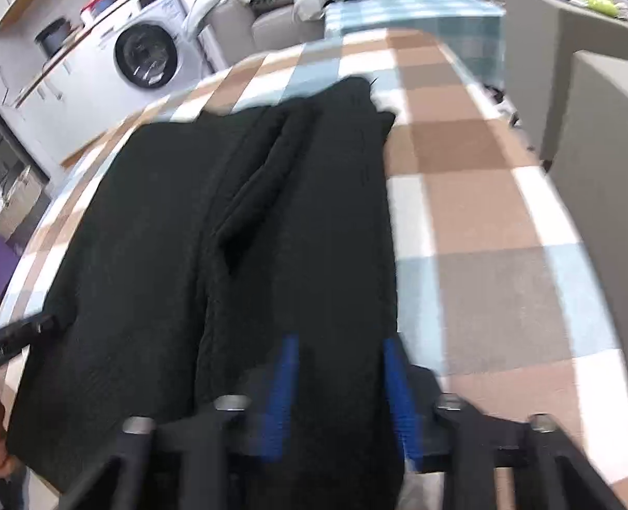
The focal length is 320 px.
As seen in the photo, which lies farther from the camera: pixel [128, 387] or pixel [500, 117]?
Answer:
pixel [500, 117]
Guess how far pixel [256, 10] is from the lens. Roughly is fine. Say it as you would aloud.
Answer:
one hundred thirty-seven centimetres
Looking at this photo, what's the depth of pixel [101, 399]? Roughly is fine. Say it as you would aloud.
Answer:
fifteen centimetres
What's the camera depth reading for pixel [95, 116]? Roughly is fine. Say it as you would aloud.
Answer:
one hundred ninety-three centimetres
